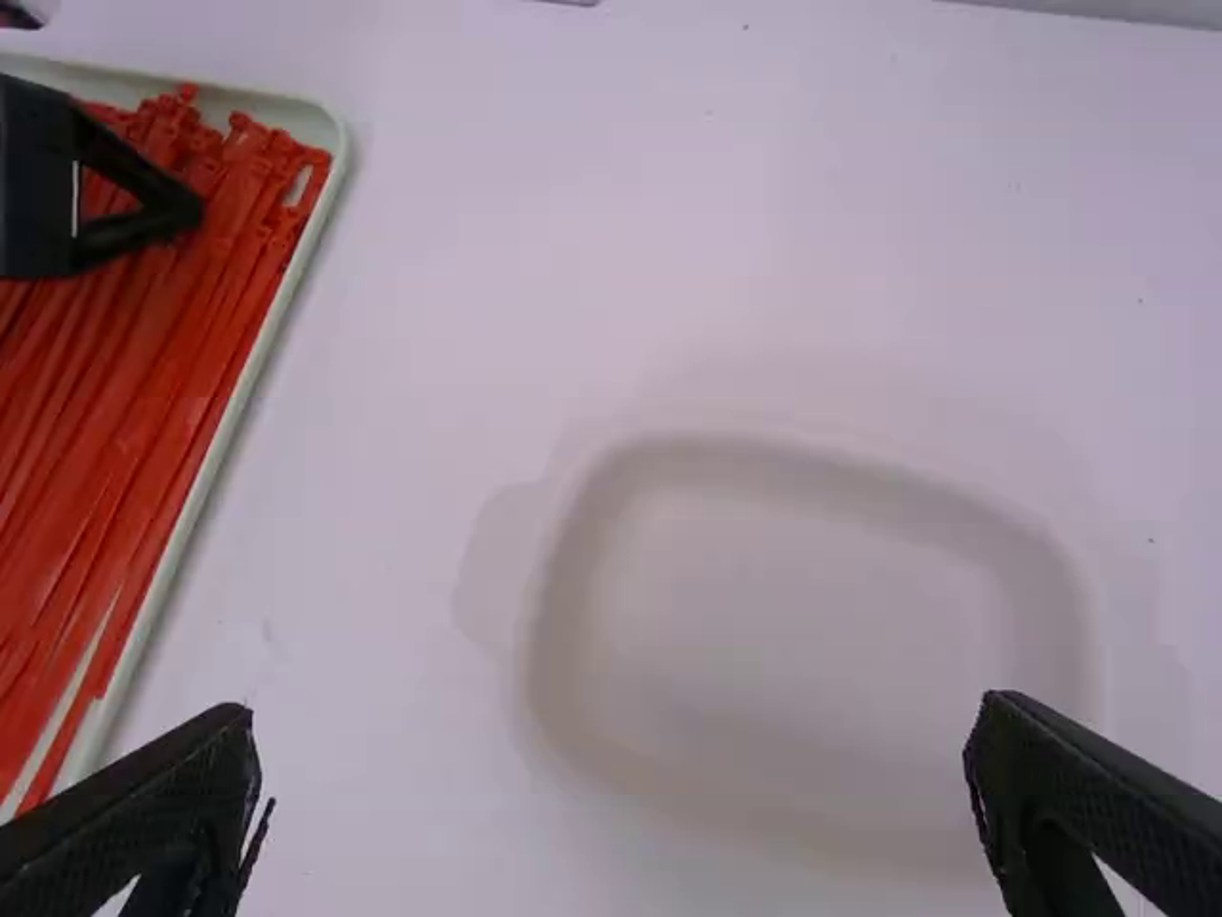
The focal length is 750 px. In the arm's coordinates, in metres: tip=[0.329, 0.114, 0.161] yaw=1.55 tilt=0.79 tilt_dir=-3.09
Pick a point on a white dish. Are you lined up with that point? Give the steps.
White dish: pixel (802, 633)
Where the gripper would land, going straight down: (660, 730)
Offset right in the image ≈ 0.055 m
Offset up in the image ≈ 0.035 m
Image right, in the arm's axes = (cos(yaw), sin(yaw)) = (cos(1.55), sin(1.55)) = (0.021, 1.000)
Image up, in the arm's axes = (-sin(yaw), cos(yaw)) = (-1.000, 0.021)
Move = offset right × image right + offset up × image up = 0.055 × (0.021, 1.000) + 0.035 × (-1.000, 0.021) = (-0.034, 0.056) m
Target = tip + move = (0.329, 0.114) + (-0.034, 0.056) = (0.295, 0.170) m
Length of the move = √((-0.034)² + 0.056²) = 0.066 m
Lined up (within 0.02 m)? 0.066 ≥ 0.02, so no
